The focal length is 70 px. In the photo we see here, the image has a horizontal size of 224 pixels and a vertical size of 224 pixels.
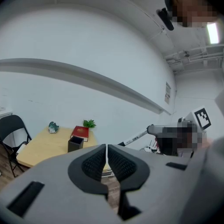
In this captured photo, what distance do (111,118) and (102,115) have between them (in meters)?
0.17

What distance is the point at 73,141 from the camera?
0.42 m

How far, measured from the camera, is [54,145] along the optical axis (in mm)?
387

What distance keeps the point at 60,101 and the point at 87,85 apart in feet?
1.34

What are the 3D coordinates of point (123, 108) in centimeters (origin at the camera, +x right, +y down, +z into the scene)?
(18.8, -7.0, 110.3)

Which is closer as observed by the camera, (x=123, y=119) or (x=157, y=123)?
(x=123, y=119)

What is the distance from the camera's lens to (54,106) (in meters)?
0.67

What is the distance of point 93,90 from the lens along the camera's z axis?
857 mm

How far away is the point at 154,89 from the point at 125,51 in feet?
3.07

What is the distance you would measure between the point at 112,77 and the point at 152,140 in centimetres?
201.6

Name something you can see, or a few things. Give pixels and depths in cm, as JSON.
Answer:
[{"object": "marker", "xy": [135, 138], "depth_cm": 20.1}]

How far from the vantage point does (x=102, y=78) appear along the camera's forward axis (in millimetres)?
798

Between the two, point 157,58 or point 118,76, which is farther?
point 157,58

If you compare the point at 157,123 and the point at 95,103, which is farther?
the point at 157,123

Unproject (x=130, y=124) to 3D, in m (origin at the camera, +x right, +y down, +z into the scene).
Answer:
(0.358, 0.247, 1.237)

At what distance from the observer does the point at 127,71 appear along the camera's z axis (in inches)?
34.75

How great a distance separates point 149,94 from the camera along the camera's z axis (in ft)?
3.82

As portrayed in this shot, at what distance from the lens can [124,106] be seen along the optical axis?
111.6 centimetres
